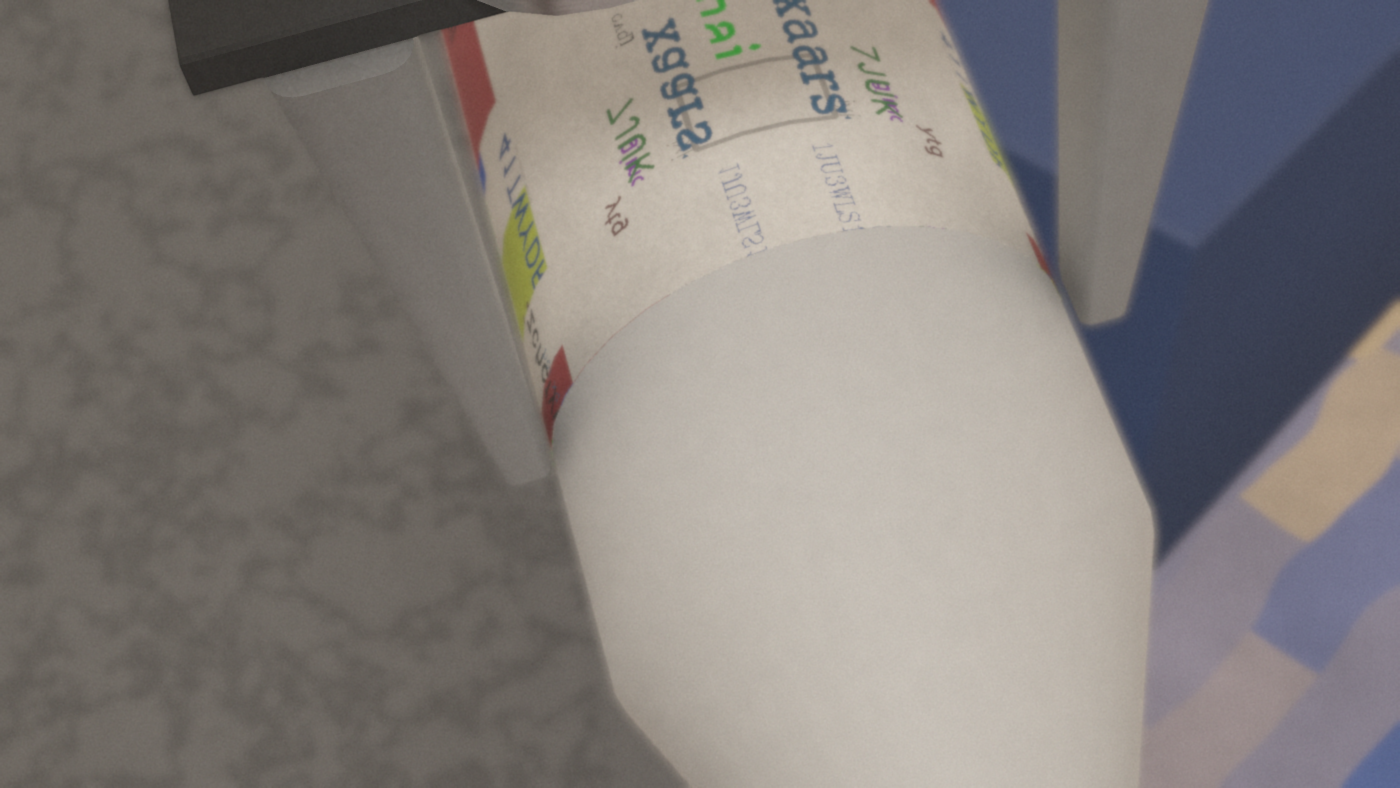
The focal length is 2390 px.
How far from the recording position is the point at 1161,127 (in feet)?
0.96

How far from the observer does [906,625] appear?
0.939 feet

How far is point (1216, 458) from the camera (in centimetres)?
136.5

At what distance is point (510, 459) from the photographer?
321 millimetres

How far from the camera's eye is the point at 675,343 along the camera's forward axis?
308 mm

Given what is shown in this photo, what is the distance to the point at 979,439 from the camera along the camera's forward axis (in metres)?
0.29

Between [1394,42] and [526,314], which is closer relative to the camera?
[526,314]

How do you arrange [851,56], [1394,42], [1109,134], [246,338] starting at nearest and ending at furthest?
[1109,134], [851,56], [1394,42], [246,338]

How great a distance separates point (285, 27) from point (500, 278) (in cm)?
181.1

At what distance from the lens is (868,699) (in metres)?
0.29

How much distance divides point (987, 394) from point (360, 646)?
1523mm

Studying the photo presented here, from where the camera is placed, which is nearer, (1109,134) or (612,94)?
(1109,134)

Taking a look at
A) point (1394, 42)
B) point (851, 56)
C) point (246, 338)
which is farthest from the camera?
point (246, 338)

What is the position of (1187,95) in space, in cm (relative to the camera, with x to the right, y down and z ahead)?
(24.7, -15.1, 121.1)

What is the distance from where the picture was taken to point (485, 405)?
308mm

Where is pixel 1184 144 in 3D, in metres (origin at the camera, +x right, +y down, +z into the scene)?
(0.240, -0.124, 1.186)

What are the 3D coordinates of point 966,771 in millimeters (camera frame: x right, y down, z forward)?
(32, 45, 283)

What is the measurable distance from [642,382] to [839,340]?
0.089ft

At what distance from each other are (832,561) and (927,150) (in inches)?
2.60

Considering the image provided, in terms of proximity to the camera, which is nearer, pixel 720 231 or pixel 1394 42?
pixel 720 231

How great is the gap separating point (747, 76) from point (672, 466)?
5.8 centimetres

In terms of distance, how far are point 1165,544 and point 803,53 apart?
1.08m

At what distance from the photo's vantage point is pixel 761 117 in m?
0.32
